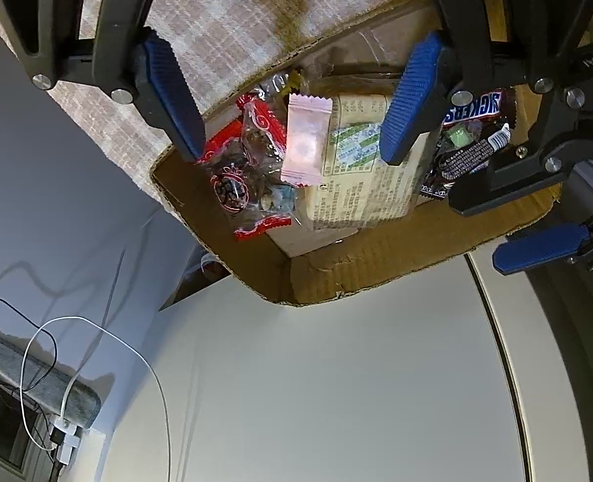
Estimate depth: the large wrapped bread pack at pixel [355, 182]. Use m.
0.184

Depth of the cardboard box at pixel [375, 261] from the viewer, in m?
0.246

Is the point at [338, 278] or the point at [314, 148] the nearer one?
point at [314, 148]

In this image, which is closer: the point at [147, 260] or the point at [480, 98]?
point at [480, 98]

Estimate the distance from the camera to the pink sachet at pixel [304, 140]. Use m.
0.152

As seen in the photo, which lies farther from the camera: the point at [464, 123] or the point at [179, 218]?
point at [179, 218]

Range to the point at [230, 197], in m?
0.222

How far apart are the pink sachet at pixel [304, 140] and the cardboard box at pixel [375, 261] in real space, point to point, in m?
0.132

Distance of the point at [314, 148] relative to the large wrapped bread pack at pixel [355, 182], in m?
0.043

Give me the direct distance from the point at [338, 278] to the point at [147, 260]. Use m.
0.583

